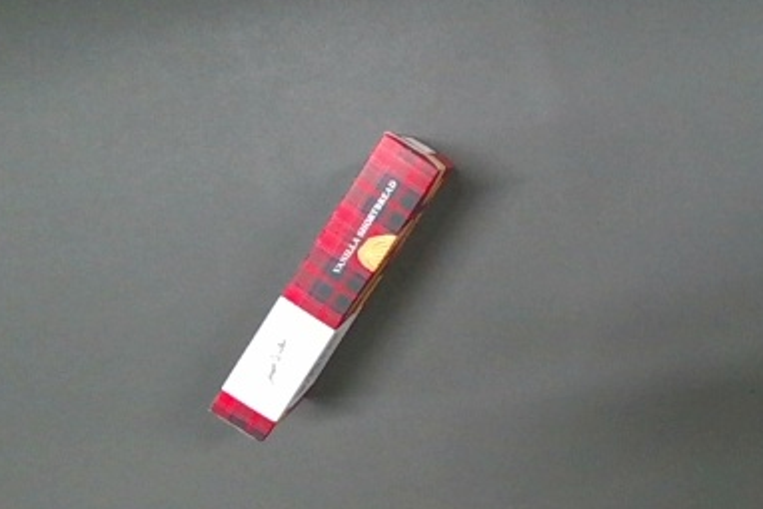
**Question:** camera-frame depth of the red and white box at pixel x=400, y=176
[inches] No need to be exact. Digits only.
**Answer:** 18

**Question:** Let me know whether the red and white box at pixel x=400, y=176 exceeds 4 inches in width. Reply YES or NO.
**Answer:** NO

